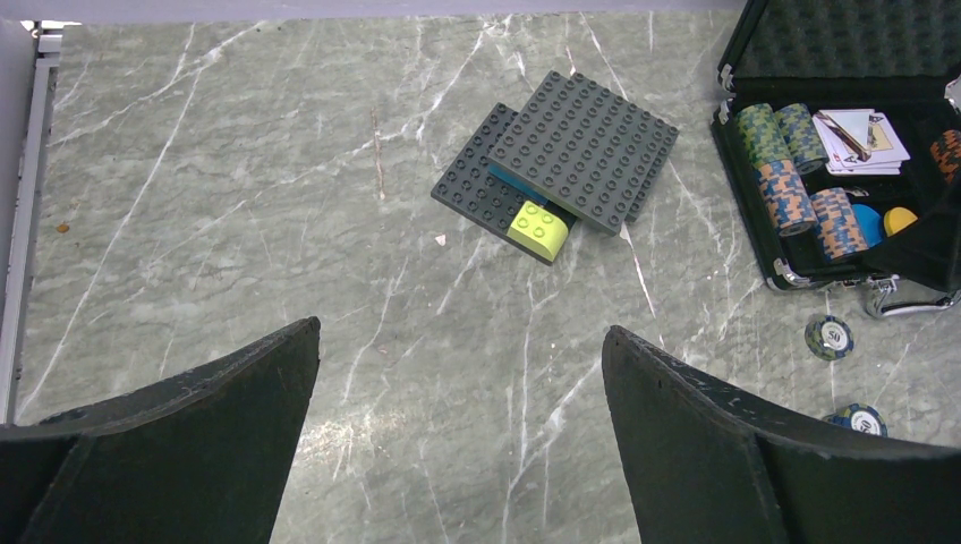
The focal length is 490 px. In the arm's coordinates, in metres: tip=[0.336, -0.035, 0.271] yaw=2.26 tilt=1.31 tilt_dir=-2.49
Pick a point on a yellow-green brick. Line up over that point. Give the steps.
Yellow-green brick: at (538, 231)
Where the gripper would land: (425, 429)
Error right in the image ≈ 0.088 m
Error up in the image ≈ 0.163 m
Image right, in the arm's axes = (cos(yaw), sin(yaw)) = (cos(2.26), sin(2.26)) = (-0.636, 0.772)
Image up, in the arm's axes = (-sin(yaw), cos(yaw)) = (-0.772, -0.636)
Move = error right * image right + error up * image up = 0.088 * (-0.636, 0.772) + 0.163 * (-0.772, -0.636) = (-0.182, -0.036) m
Goal = tip + move = (0.336, -0.035) + (-0.182, -0.036) = (0.154, -0.071) m
Length of the move = sqrt((-0.182)^2 + (-0.036)^2) = 0.186 m
Lined up before the move (within 0.02 m)? 0.186 >= 0.02, so no
